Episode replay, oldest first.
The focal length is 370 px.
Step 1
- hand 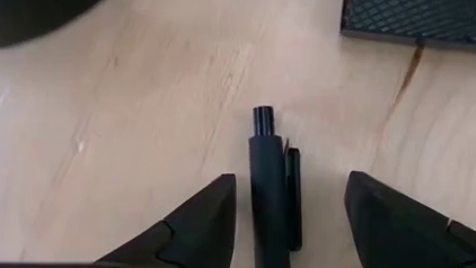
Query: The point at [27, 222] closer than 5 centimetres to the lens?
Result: Nope
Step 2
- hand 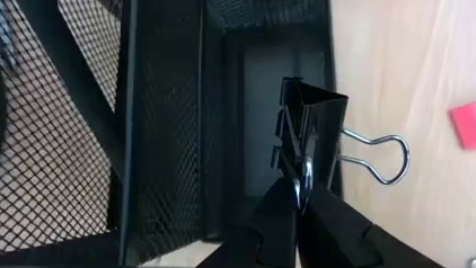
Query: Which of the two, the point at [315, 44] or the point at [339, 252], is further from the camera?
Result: The point at [315, 44]
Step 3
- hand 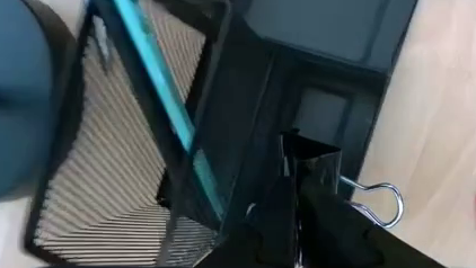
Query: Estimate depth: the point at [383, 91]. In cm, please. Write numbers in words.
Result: Nineteen centimetres
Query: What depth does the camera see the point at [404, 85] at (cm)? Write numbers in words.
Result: Nineteen centimetres
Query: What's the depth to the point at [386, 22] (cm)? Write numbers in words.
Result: Nineteen centimetres
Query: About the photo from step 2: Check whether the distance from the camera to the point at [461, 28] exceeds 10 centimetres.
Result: Yep
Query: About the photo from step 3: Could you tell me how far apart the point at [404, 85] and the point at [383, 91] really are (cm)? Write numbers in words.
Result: One centimetre
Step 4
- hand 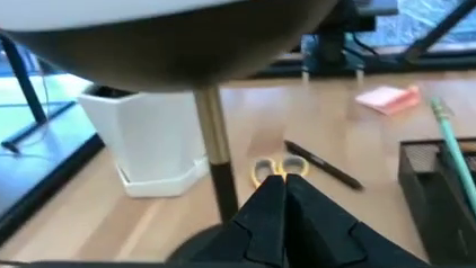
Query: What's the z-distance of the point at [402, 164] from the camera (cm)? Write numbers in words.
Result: Forty centimetres
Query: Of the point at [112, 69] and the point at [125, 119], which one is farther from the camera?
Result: The point at [125, 119]
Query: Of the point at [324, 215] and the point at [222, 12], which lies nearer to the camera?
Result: The point at [324, 215]
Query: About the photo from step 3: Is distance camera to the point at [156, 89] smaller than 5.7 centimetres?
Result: Nope
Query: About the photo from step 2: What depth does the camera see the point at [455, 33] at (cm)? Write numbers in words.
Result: Seventeen centimetres
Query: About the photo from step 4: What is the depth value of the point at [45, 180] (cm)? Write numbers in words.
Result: Fifty centimetres
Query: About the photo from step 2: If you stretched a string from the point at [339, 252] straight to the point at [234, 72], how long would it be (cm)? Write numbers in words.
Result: Fourteen centimetres
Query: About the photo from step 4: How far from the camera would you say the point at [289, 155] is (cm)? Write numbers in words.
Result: Fifty centimetres
